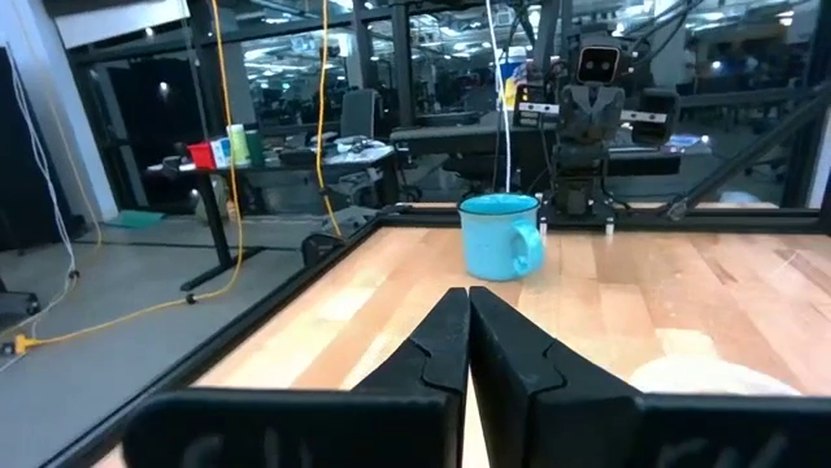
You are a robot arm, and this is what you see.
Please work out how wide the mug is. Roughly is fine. 97 millimetres.
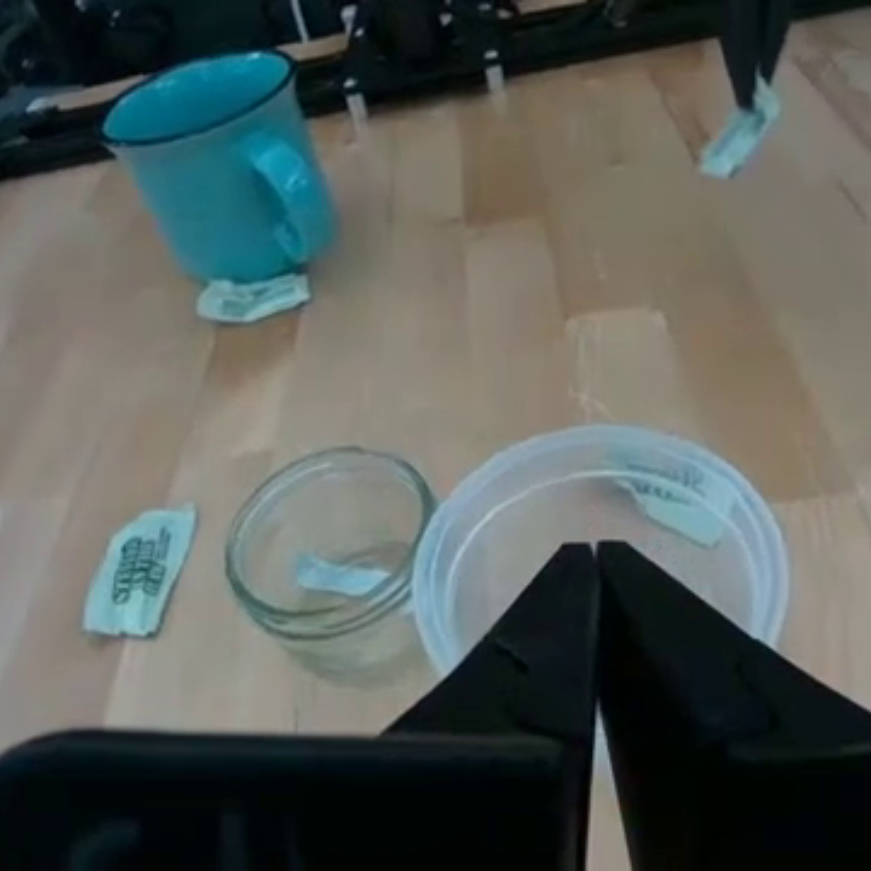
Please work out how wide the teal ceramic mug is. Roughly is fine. 92 millimetres.
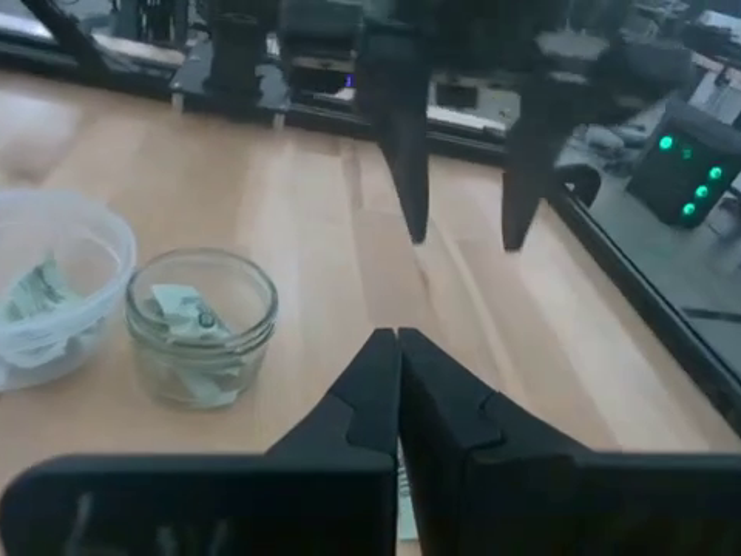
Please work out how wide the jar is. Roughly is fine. 64 millimetres.
